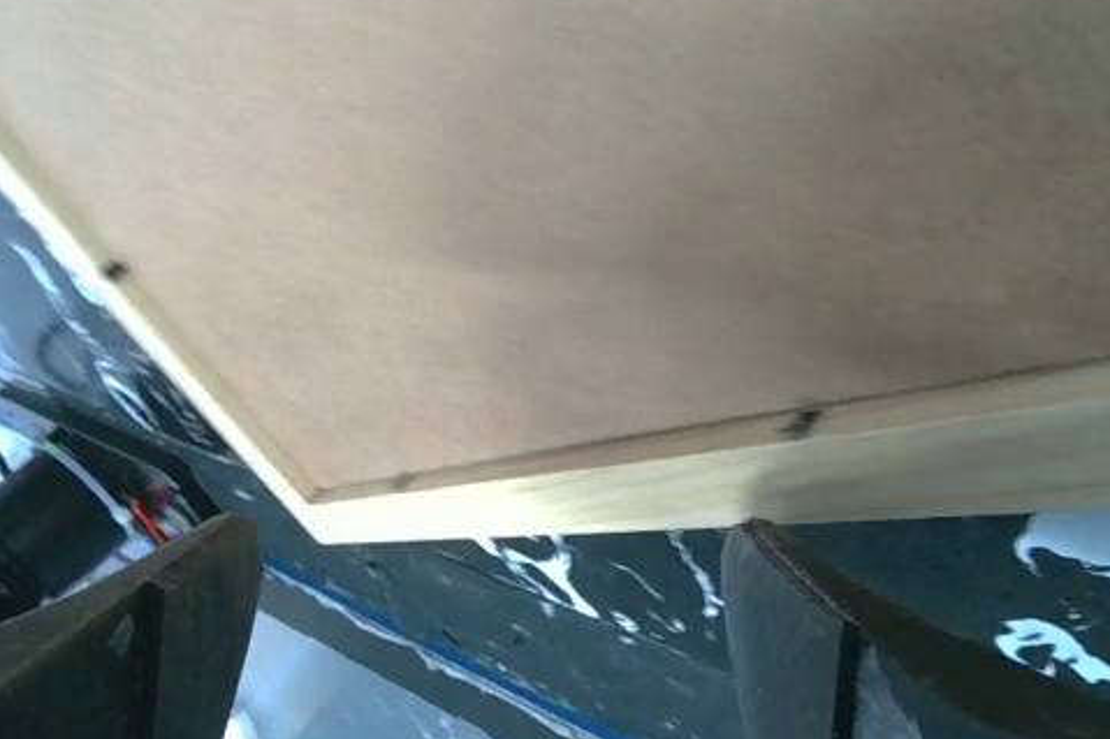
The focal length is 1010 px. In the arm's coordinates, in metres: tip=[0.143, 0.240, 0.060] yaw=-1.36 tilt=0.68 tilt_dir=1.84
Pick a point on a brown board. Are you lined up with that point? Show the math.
Brown board: pixel (566, 154)
Spot straight below the gripper: (639, 375)
Error right in the picture ≈ -0.015 m
Error up in the picture ≈ 0.038 m
Picture right, in the arm's axes = (cos(yaw), sin(yaw)) = (cos(-1.36), sin(-1.36)) = (0.209, -0.978)
Picture up, in the arm's axes = (-sin(yaw), cos(yaw)) = (0.978, 0.209)
Move = error right · picture right + error up · picture up = -0.015 · (0.209, -0.978) + 0.038 · (0.978, 0.209) = (0.034, 0.023) m
Goal = tip + move = (0.143, 0.240) + (0.034, 0.023) = (0.177, 0.263) m
Length of the move = √(0.034² + 0.023²) = 0.041 m
Lined up (within 0.02 m)? 0.041 ≥ 0.02, so no
